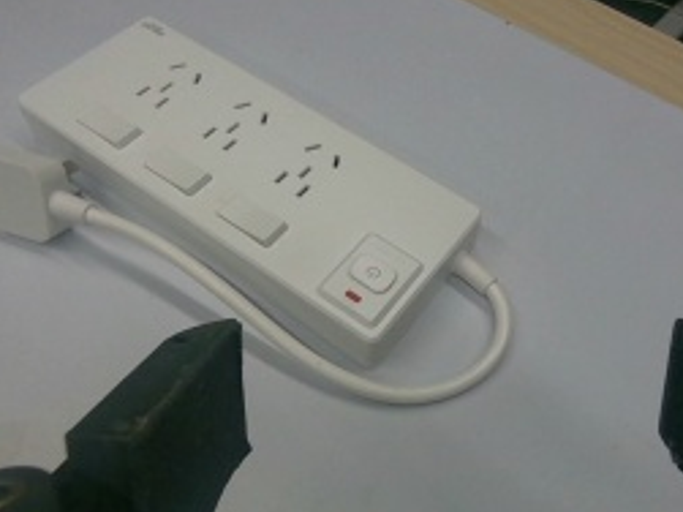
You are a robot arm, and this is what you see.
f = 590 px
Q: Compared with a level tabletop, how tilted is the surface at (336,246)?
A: 2 degrees
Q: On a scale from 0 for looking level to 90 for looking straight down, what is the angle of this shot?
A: 55 degrees
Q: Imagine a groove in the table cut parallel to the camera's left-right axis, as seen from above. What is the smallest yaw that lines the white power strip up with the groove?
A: 38 degrees
